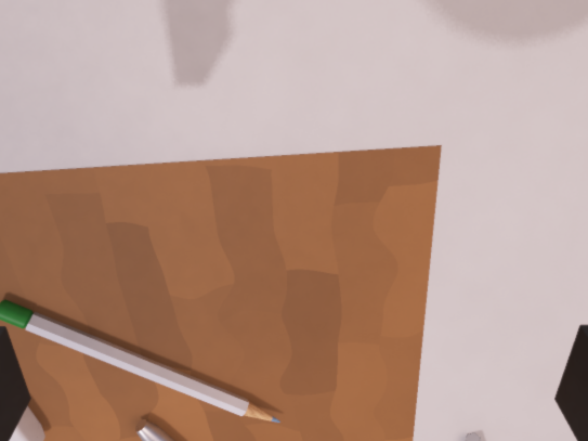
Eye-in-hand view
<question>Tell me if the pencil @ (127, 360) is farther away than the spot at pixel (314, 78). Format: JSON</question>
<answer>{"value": true}</answer>
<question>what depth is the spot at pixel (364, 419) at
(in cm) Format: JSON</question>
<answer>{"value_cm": 23.5}</answer>
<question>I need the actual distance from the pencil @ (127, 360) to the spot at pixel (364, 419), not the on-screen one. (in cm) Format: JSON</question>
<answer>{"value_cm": 10.4}</answer>
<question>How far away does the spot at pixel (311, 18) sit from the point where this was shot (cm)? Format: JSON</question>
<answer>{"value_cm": 14.5}</answer>
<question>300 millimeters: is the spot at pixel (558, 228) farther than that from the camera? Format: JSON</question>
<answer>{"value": false}</answer>
